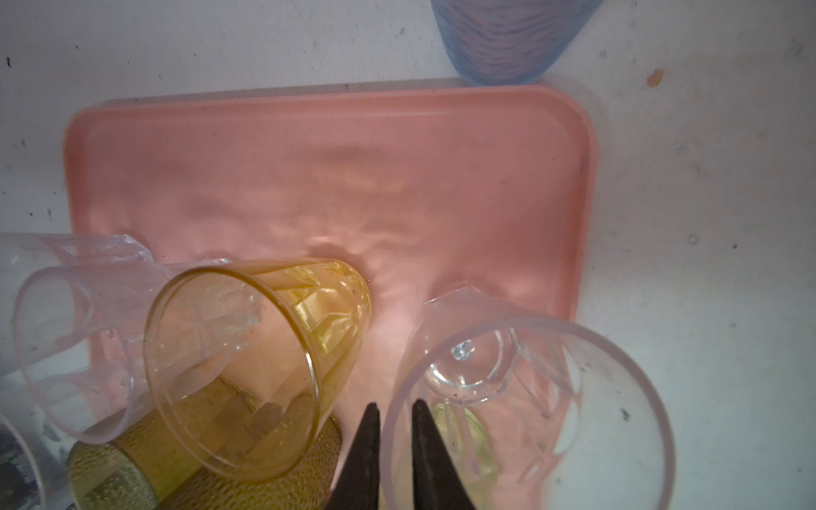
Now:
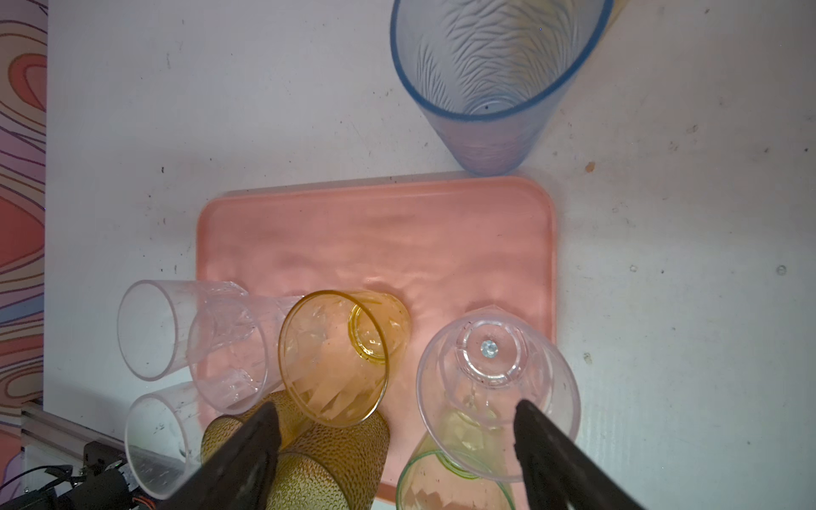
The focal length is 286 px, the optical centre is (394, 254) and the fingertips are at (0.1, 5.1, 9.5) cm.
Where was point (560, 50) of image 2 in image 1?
out of view
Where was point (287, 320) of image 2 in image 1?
[152, 312]
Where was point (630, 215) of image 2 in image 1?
[703, 158]
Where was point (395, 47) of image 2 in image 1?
out of view
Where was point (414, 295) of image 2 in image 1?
[378, 264]
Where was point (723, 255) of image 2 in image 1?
out of view
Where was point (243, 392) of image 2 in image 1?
[120, 403]
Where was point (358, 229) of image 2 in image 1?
[298, 165]
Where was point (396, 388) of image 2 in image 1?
[352, 384]
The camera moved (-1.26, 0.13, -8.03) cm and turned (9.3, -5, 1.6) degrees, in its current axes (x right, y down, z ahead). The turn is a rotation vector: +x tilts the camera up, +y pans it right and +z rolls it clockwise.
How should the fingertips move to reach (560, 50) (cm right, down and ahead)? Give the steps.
In image 1: out of view, so can't triangulate
Depth ≈ 13.7 cm
Right of the camera ≈ 8.0 cm
Down from the camera ≈ -9.2 cm
Offset = (right, down, depth) − fingertips = (8.0, -9.2, 13.7) − (0.1, 5.1, 9.5) = (7.9, -14.3, 4.2) cm
Is that point where the fingertips would close? no
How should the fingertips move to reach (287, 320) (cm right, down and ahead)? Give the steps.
In image 1: (152, 312)
Lens distortion: small
With the camera's turn undone = (152, 312) rotated by (-9.3, 5, -1.6) degrees = (184, 363)
Shift in x = 184 − 287 = -103 px
Pixels from centre = 184 − 394 = -210 px
Depth = (focal length × move right − pixels from centre × move ahead) / shift = (286 × (-1.26) − (-210) × (-8.03)) / (-103) = (-360.36 − 1686.3) / (-103) = -2046.66 / (-103) = 19.9 cm
Right of the camera ≈ -7.4 cm
Down from the camera ≈ 4.3 cm
Offset = (right, down, depth) − fingertips = (-7.4, 4.3, 19.9) − (0.1, 5.1, 9.5) = (-7.5, -0.8, 10.4) cm
Is that point where the fingertips would close? no
